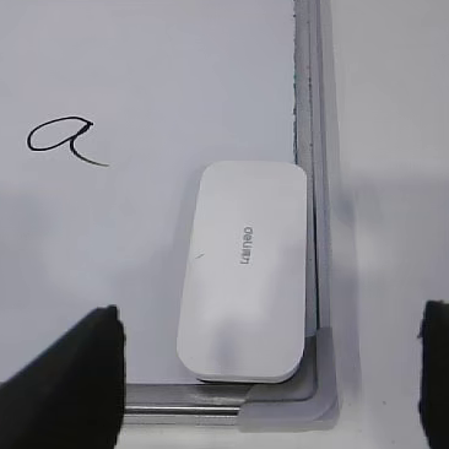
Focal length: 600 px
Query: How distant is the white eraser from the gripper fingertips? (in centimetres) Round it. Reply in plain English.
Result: The gap from the gripper tips to the white eraser is around 18 centimeters.
